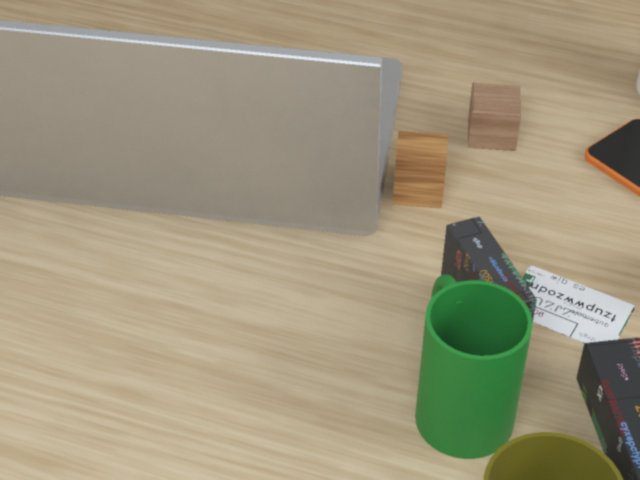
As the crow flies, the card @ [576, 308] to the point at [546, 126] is 21.6 cm.
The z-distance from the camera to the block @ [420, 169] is 106.4 cm.
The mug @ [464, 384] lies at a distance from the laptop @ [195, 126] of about 27.6 cm.
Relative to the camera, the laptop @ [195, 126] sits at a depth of 97.3 cm.
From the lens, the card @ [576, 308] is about 101.3 cm away.
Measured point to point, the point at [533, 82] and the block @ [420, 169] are 20.5 cm apart.
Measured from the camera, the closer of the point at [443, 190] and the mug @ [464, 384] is the mug @ [464, 384].
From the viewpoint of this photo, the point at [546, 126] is 116.8 cm away.
